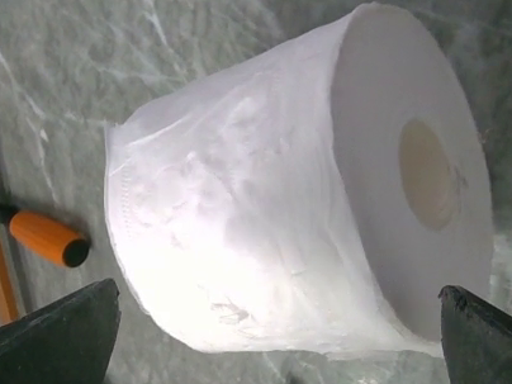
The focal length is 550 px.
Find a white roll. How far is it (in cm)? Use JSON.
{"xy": [299, 197], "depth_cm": 14.2}
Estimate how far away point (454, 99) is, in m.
0.185
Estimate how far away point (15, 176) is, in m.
0.406
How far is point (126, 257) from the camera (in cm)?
19.1
